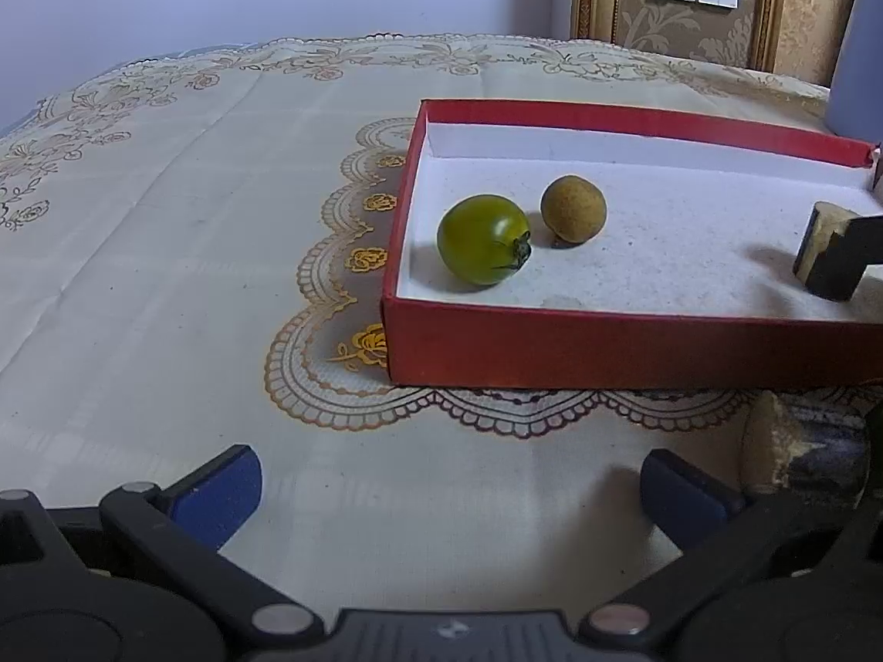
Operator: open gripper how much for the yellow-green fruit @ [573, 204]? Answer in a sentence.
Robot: It's about 1 inch across.
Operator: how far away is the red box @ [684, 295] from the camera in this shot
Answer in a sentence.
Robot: I'd say 8 inches.
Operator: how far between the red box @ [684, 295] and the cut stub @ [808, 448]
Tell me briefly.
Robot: Looks like 4 inches.
